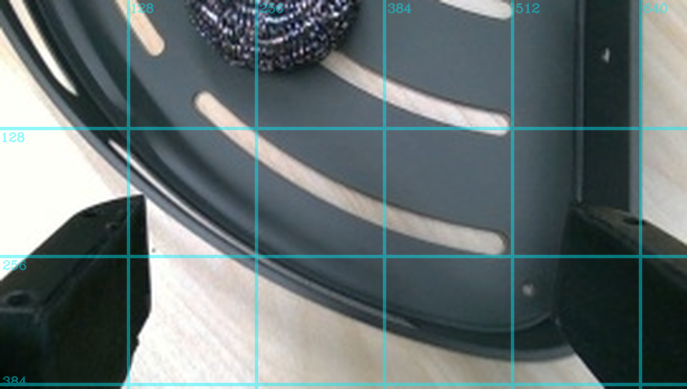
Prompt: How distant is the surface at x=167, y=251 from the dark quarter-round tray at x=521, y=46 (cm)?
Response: Roughly 14.2 cm.

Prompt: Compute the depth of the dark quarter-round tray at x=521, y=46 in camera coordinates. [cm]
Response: Close to 19.4 cm.

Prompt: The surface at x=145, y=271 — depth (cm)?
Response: 9.2 cm or so.

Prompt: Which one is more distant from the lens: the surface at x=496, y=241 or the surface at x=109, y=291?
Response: Probably the surface at x=496, y=241.

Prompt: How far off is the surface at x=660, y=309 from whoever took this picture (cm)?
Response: The surface at x=660, y=309 sits about 7.6 cm away.

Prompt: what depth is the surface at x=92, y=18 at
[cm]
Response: 19.3 cm, roughly.

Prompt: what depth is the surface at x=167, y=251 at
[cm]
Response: That's 19.0 cm.

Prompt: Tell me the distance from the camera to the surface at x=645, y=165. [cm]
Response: 19.3 cm or so.

